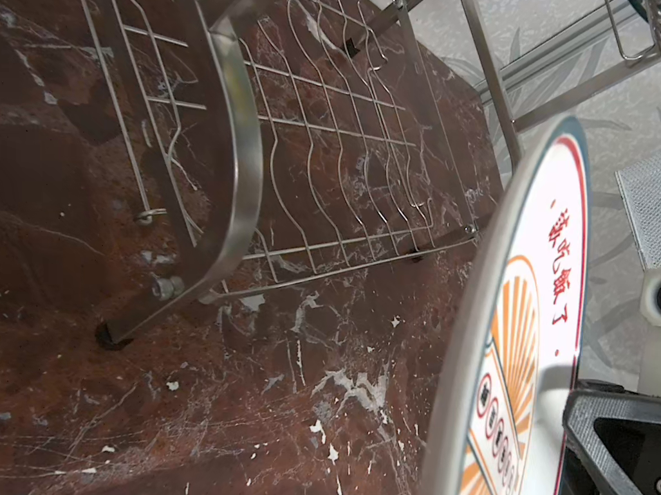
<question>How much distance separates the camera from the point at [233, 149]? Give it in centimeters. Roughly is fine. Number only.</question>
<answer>16</answer>
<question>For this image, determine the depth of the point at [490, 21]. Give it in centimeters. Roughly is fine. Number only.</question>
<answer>71</answer>
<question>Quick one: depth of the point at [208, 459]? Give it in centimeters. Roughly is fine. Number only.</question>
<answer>27</answer>
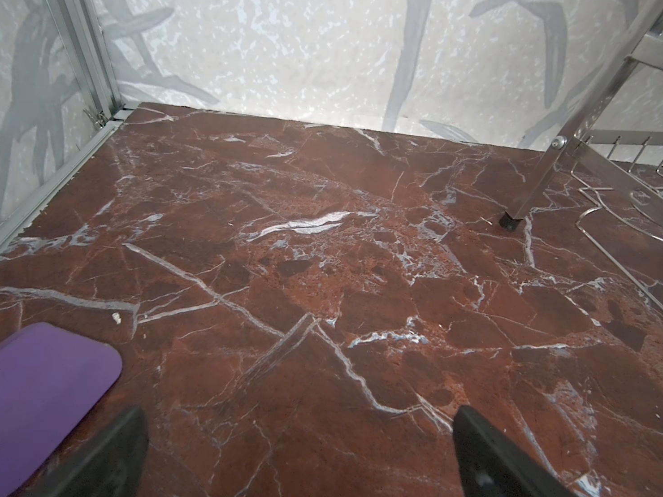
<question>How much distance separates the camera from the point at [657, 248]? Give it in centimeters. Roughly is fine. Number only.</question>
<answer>33</answer>
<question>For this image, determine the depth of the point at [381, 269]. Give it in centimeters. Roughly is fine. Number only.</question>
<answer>25</answer>
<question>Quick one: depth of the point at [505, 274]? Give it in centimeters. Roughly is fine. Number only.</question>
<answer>27</answer>
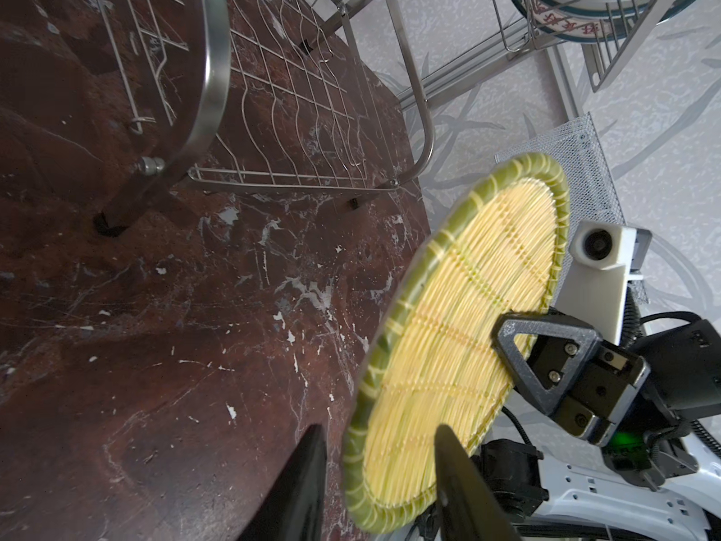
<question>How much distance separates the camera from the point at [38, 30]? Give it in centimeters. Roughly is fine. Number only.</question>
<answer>21</answer>
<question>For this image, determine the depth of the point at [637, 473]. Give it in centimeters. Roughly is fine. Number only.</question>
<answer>25</answer>
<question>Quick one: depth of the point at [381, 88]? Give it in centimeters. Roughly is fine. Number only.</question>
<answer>70</answer>
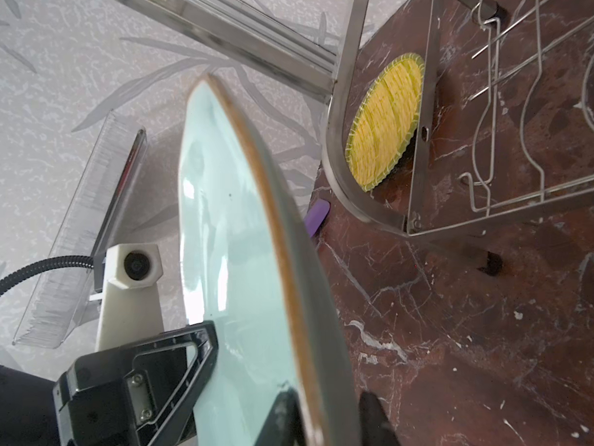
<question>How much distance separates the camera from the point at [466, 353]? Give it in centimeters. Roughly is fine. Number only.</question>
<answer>24</answer>
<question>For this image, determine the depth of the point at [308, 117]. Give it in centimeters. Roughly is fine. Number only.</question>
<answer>78</answer>
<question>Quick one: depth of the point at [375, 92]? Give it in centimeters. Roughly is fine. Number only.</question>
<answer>49</answer>
